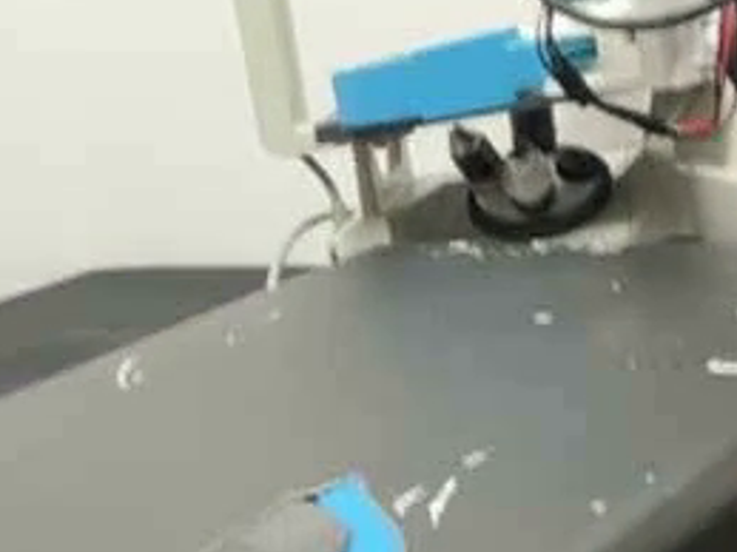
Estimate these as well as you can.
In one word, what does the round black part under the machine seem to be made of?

Plastic

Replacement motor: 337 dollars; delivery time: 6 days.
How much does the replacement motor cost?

337 dollars

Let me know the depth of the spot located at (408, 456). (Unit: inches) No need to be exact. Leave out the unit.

13

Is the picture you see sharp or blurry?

Blurry and low resolution

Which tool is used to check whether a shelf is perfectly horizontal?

A spirit level

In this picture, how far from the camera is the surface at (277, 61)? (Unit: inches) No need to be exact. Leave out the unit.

28

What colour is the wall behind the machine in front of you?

The wall is off-white.

